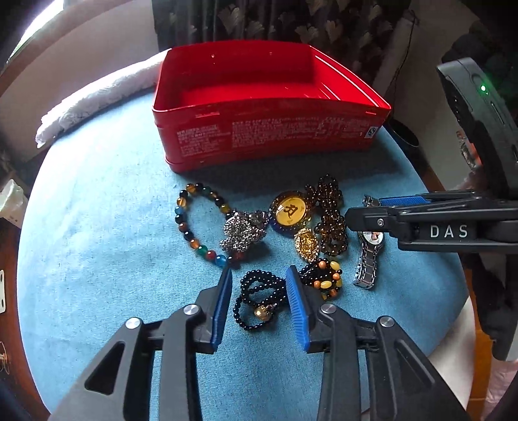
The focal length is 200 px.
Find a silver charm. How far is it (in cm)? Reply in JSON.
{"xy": [243, 230], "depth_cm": 13.9}
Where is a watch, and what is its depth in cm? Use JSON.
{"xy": [373, 242], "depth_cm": 15.3}
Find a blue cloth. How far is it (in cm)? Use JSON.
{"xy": [105, 255], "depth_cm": 13.1}
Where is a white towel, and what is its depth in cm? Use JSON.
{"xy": [117, 85], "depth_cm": 20.9}
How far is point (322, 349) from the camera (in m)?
0.064
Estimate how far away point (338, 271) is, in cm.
13.8
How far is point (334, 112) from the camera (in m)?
0.157
